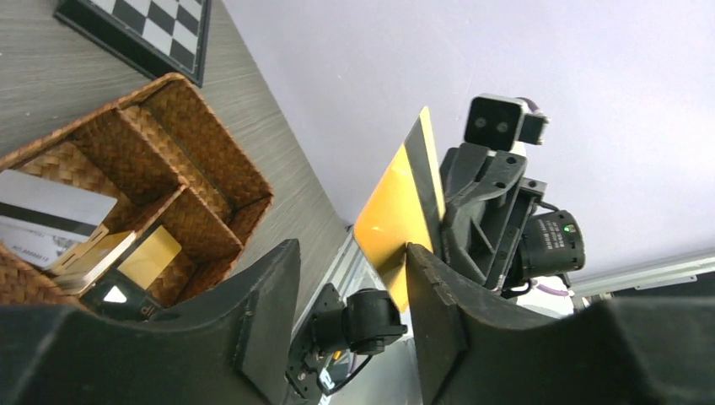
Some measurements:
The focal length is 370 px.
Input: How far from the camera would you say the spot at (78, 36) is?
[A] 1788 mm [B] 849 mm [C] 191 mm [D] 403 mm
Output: D
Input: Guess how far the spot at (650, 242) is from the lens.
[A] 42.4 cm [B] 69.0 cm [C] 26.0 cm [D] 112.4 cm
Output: B
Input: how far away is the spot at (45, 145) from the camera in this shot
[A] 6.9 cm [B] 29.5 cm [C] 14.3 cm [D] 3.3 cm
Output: B
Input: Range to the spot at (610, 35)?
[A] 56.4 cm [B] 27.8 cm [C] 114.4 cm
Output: A
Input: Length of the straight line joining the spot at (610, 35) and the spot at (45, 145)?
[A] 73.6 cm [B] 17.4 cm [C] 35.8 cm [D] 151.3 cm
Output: A
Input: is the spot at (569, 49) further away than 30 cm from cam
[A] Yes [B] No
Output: A
